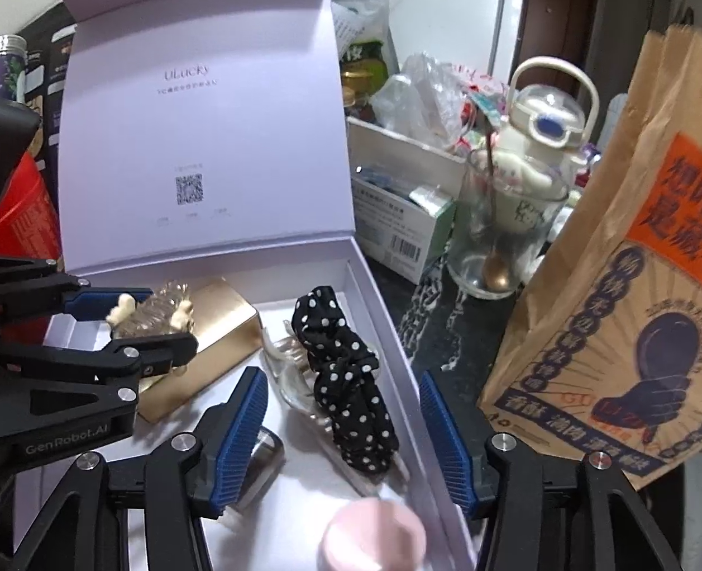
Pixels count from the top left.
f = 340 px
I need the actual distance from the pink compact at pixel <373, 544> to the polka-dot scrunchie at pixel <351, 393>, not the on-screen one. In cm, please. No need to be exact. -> Straight line: 8 cm.
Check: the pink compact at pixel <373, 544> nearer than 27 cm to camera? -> yes
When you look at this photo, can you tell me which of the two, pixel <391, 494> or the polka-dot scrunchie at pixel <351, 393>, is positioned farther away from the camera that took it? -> Pixel <391, 494>, I'd say.
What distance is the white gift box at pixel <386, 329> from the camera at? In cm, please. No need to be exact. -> Around 19 cm.
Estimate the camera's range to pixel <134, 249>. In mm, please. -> Approximately 204 mm.
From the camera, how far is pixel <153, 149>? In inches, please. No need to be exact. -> Pixel <153, 149> sits about 8 in away.
